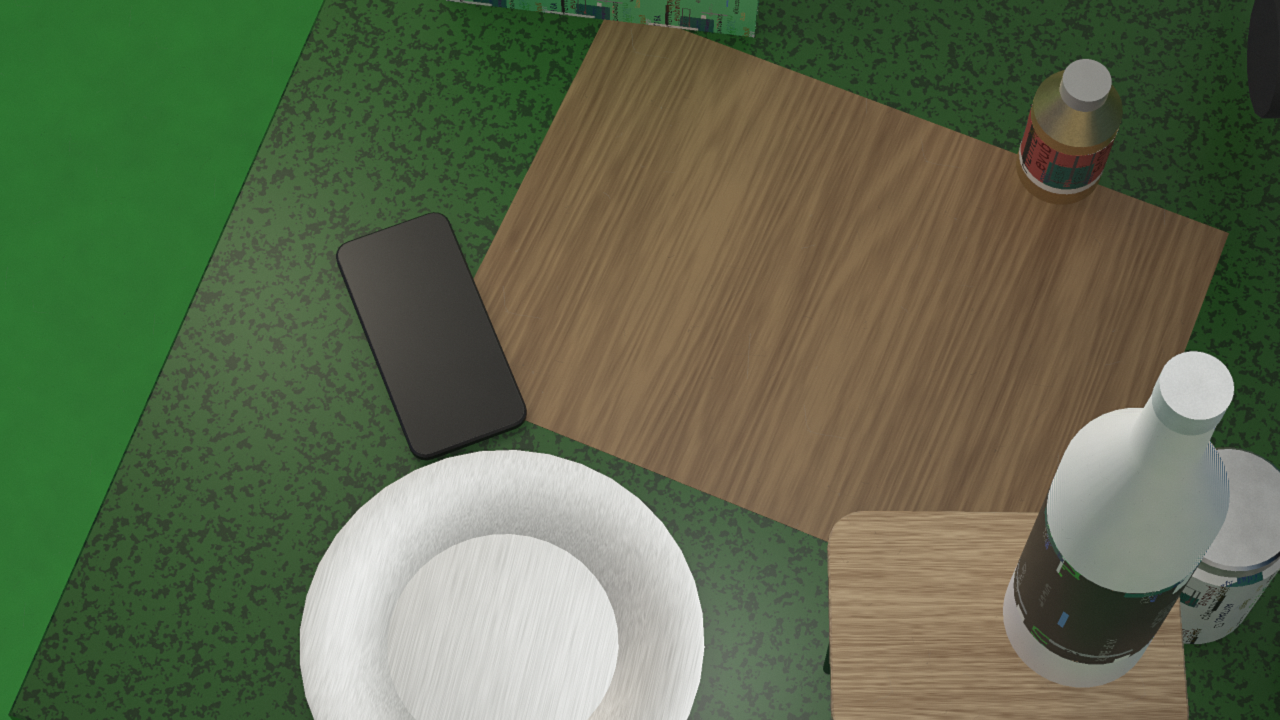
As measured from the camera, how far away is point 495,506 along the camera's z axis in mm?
1592

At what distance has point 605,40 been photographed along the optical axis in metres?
1.735

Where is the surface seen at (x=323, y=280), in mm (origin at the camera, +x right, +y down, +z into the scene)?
(-203, -51, 1663)

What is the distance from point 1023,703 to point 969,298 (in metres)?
0.414

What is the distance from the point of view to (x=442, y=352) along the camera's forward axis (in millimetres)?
1634

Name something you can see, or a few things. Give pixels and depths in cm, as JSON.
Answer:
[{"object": "bottle", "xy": [1122, 529], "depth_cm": 112.6}]

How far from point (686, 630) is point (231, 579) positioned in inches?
11.02

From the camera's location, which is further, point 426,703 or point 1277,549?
point 426,703

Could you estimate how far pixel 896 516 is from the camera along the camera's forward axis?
4.410 feet

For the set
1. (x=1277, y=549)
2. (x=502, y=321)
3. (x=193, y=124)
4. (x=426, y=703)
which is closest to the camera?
(x=1277, y=549)

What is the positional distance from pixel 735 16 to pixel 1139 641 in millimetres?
615

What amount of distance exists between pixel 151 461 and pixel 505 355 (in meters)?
0.230

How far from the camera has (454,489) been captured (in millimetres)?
1594

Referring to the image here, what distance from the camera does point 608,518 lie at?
158.7 centimetres

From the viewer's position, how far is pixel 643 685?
5.073 ft

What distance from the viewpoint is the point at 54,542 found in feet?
8.274

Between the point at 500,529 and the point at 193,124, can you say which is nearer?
the point at 500,529

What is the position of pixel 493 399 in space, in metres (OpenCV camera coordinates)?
(-0.092, 0.025, 1.621)
